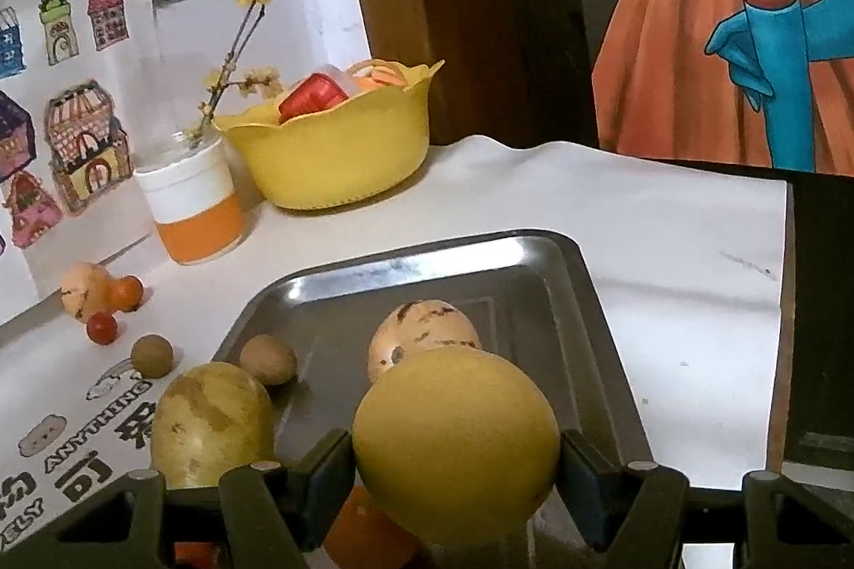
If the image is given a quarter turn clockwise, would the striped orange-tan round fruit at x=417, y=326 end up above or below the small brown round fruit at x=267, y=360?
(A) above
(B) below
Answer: B
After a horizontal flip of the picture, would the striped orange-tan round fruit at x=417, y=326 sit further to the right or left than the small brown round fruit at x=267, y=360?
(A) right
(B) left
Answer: B
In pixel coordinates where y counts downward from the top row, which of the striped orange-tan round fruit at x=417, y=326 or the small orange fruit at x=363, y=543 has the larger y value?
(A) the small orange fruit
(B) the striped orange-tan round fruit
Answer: A
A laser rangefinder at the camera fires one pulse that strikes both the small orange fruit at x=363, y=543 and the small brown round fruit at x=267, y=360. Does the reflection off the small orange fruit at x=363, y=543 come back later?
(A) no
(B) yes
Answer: A
